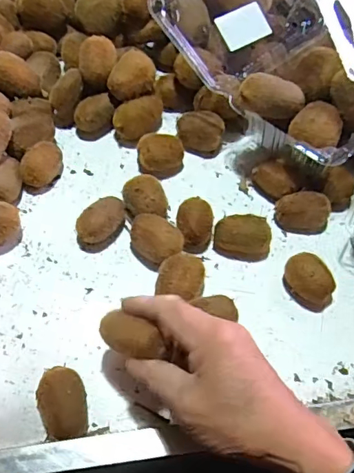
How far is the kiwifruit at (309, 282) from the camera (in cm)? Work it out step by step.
Endpoints: (309, 252), (309, 310)
True span ≈ 5.3 cm
Apparent span = 310 − 252 = 58 px
Focal length ≈ 480 px
Depth = focal length × true span ÷ apparent span = 480 × 5.3 ÷ 58 = 43.9 cm
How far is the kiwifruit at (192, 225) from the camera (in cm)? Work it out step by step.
Endpoints: (195, 196), (195, 253)
True span ≈ 5.7 cm
Apparent span = 253 − 196 = 57 px
Depth = focal length × true span ÷ apparent span = 480 × 5.7 ÷ 57 = 48.0 cm
